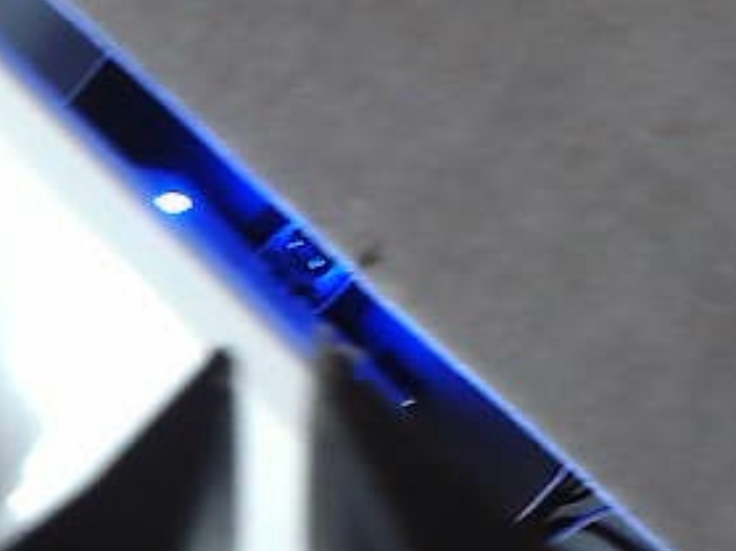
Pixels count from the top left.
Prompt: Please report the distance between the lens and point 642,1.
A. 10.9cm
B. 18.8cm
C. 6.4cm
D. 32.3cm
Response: D

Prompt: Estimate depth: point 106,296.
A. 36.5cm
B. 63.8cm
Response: A

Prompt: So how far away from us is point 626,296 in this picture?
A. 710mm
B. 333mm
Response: B

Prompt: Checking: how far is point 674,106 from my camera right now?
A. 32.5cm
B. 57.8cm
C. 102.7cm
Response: A

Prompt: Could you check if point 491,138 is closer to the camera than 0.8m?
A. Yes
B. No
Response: A

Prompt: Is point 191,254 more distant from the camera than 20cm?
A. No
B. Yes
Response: B

